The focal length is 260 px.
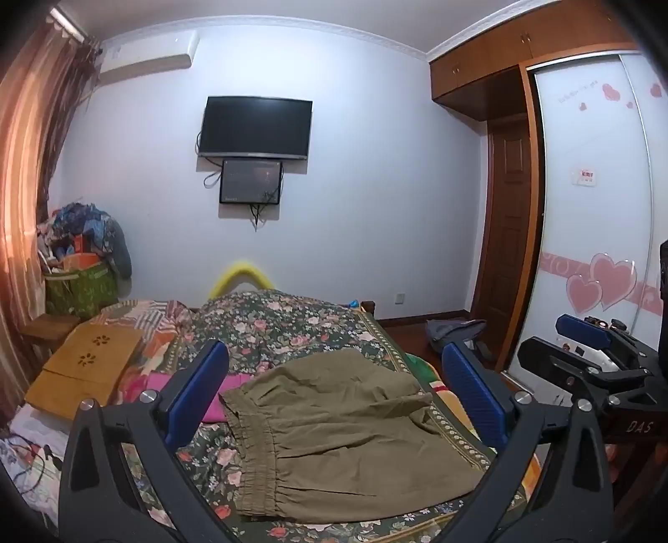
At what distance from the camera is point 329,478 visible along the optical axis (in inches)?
10.15

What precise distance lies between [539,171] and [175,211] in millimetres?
2254

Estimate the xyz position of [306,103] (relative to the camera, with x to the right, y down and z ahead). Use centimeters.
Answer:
(-20.2, -114.2, 149.9)

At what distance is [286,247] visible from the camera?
1780 millimetres

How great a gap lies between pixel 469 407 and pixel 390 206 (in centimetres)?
198.0

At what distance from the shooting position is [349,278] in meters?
1.98

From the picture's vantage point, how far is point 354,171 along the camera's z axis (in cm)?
179.2

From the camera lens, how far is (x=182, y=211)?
1.49 m

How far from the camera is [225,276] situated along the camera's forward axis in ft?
5.47

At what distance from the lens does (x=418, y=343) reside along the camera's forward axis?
191.3 cm

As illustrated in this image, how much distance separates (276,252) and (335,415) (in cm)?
145.1

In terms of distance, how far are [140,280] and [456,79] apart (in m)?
2.89

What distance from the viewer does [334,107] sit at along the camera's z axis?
1622 mm

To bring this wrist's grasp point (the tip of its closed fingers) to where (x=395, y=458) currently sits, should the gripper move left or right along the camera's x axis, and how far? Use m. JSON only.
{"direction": "right", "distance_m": 0.091}

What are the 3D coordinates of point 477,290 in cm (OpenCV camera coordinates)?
(142.8, 20.8, 228.7)

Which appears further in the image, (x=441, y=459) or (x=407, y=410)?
(x=407, y=410)

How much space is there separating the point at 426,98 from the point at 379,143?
710 millimetres

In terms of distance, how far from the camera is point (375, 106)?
1703mm

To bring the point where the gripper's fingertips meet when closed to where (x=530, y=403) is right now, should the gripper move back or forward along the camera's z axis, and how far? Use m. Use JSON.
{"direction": "back", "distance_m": 0.072}

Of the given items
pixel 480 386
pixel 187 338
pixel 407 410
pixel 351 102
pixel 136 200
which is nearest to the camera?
pixel 480 386

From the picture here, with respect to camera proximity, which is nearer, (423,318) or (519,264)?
(519,264)

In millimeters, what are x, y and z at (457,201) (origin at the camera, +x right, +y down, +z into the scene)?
(1133, -630, 2136)

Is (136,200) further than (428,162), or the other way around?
(428,162)

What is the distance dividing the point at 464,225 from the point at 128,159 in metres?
2.92

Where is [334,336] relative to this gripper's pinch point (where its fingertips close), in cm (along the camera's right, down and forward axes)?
(-0.4, 17.5, 65.3)

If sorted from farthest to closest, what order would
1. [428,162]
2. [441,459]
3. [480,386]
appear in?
1. [428,162]
2. [441,459]
3. [480,386]

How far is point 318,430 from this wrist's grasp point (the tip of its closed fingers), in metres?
0.34
